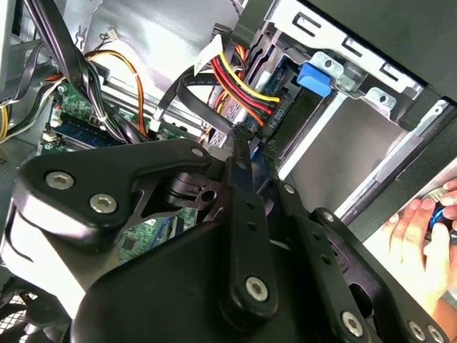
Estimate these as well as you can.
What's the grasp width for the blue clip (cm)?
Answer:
1.1 centimeters
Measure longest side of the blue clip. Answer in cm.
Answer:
1.8 centimeters
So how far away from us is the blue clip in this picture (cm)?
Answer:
13.5 centimeters
